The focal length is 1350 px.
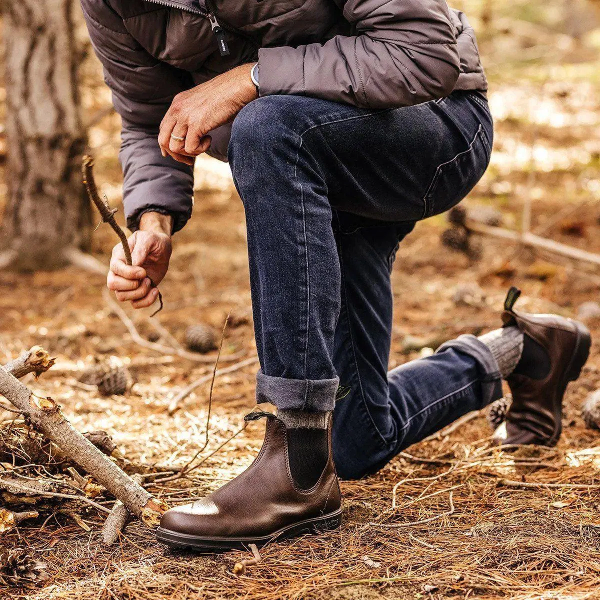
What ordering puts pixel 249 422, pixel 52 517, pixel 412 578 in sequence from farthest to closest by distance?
pixel 249 422
pixel 52 517
pixel 412 578

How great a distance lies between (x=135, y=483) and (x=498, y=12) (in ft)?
57.5

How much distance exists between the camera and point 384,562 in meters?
2.83

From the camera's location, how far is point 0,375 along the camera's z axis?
2965 mm

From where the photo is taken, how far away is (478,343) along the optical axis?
425 cm

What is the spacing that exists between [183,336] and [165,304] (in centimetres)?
95

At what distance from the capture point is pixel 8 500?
3184 millimetres

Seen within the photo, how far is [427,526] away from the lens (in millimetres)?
3232

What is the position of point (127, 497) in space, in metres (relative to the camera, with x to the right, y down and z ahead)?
(-0.40, 0.46, 3.11)

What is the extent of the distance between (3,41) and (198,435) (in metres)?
4.68

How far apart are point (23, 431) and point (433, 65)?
4.78ft

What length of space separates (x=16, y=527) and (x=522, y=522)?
1.19 metres

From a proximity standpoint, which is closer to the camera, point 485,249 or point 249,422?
point 249,422

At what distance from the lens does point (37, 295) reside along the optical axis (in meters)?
8.02

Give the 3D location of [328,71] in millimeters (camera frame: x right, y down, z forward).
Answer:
(62, -500, 2945)

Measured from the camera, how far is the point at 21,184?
338 inches

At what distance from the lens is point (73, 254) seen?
881 cm

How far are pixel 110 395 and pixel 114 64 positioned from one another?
6.34 feet

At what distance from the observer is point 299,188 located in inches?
113

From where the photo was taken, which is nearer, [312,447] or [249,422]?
[312,447]

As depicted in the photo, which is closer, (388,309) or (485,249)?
(388,309)

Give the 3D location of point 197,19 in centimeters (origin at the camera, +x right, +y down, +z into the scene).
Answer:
(-24, -65, 314)

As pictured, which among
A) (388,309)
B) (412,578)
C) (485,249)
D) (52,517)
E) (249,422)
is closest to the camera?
(412,578)
